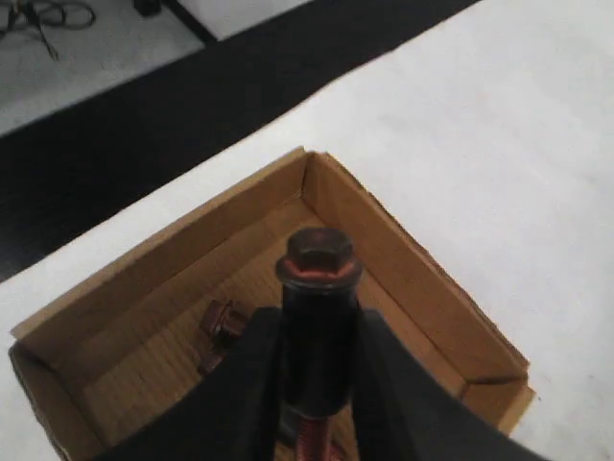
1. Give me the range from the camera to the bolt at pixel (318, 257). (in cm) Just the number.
10.4
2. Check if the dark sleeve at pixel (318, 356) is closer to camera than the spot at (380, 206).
yes
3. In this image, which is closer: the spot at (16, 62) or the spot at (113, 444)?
spot at (113, 444)
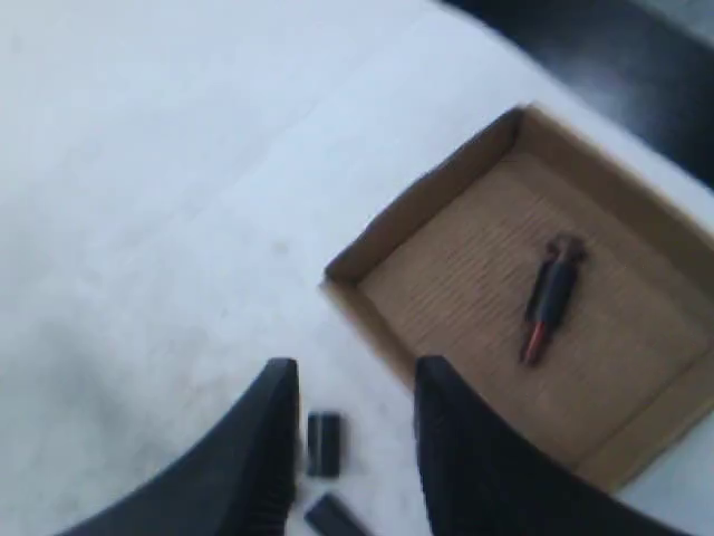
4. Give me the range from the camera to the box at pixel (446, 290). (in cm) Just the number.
29.6
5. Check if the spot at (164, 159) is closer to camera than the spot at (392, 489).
no
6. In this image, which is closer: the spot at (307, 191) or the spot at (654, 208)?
spot at (654, 208)
